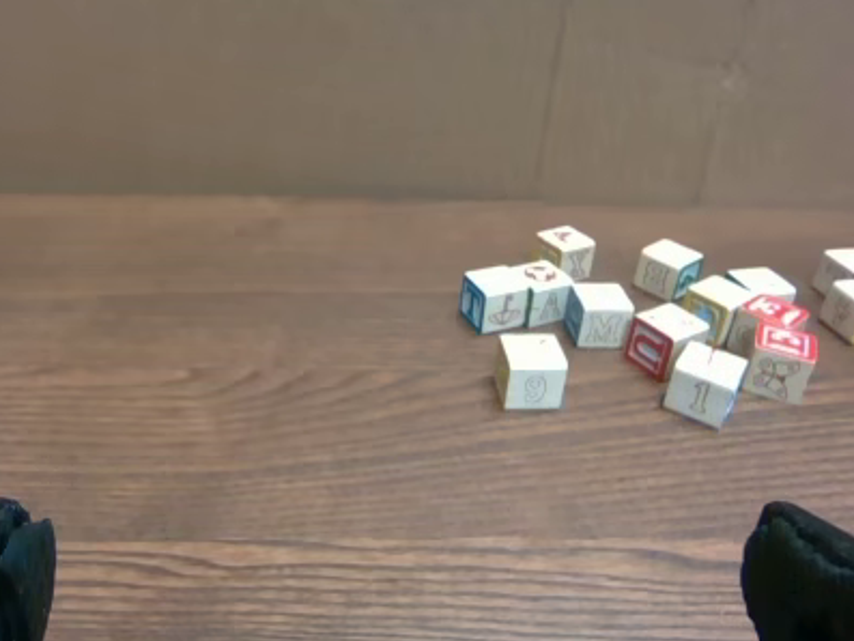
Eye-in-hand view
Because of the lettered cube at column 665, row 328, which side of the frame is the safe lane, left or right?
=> left
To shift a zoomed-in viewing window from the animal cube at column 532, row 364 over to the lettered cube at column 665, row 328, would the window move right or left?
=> right
